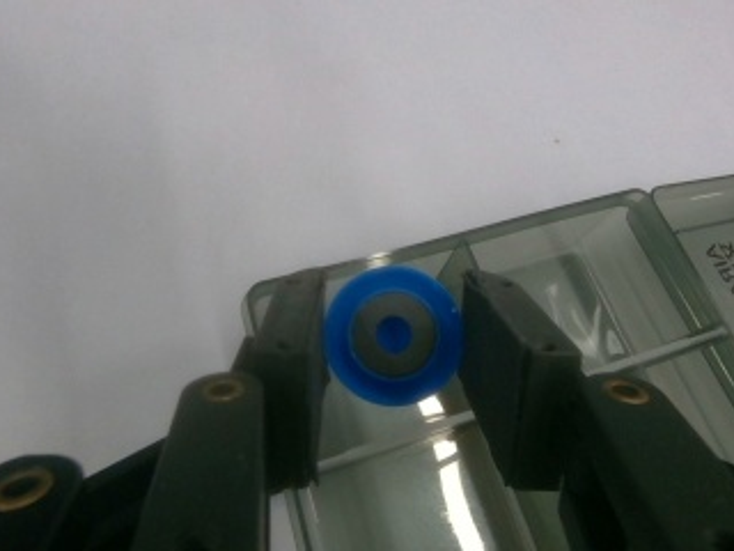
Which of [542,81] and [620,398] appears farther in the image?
[542,81]

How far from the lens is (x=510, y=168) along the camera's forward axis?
212 millimetres

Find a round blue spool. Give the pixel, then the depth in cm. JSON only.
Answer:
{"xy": [391, 336], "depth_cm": 8.9}

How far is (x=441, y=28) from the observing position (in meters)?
0.239

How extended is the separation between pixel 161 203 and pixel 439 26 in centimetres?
15.5

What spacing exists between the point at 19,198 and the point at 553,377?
0.639ft

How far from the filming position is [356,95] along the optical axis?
0.713 feet

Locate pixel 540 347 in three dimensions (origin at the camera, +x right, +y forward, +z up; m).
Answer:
(0.024, 0.069, -0.010)

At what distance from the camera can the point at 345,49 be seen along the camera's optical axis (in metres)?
0.226

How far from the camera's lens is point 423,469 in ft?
0.524

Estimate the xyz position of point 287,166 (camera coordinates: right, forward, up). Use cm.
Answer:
(-3.2, 19.9, 4.4)

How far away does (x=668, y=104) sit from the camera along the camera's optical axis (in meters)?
0.238

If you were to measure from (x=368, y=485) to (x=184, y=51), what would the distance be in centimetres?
19.2

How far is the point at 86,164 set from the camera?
188 millimetres

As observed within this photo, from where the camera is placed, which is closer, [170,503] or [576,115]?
[170,503]

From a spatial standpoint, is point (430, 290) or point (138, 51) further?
point (138, 51)

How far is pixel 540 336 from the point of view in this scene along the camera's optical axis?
0.236 ft

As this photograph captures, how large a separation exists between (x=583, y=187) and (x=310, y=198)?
0.377 ft
